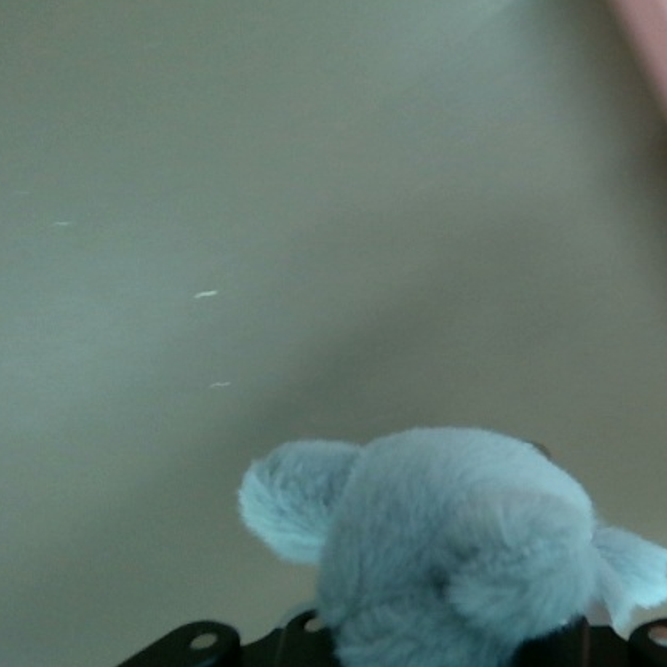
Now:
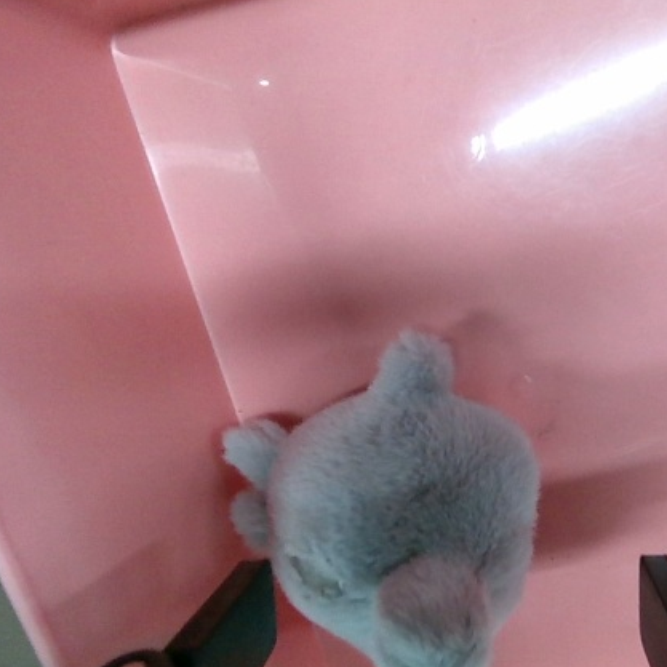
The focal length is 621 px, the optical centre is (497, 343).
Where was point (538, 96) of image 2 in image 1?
out of view
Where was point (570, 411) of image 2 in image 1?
out of view
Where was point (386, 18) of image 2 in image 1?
out of view
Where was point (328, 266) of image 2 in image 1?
out of view
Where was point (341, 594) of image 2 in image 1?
out of view
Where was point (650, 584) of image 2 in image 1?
on the gripper
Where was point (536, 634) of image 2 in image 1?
out of view
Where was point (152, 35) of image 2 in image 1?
out of view
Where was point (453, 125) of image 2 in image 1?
out of view
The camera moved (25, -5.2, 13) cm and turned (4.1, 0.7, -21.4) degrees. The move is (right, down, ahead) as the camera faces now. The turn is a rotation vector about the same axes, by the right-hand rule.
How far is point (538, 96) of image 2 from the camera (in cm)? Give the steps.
Same point in image 1: out of view, so can't triangulate
Depth by eye ≈ 19.9 cm
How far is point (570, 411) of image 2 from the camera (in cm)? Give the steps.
Same point in image 1: out of view, so can't triangulate
Depth by eye ≈ 22.7 cm
